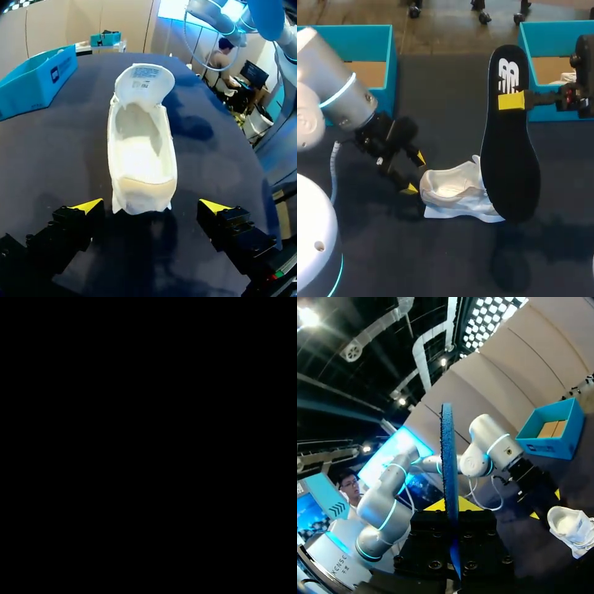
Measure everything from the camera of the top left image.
| depth reading for the surface at (x=210, y=79) | 167.2 centimetres. |
| the surface at (x=88, y=56) depth value | 64.8 centimetres. |
| the surface at (x=105, y=124) range from camera | 29.3 centimetres. |
| the surface at (x=188, y=224) depth from viewpoint | 18.8 centimetres. |
| sensor-to-surface at (x=42, y=155) distance | 21.9 centimetres. |
| the surface at (x=171, y=261) depth | 14.8 centimetres. |
| the surface at (x=77, y=81) z-depth | 41.6 centimetres. |
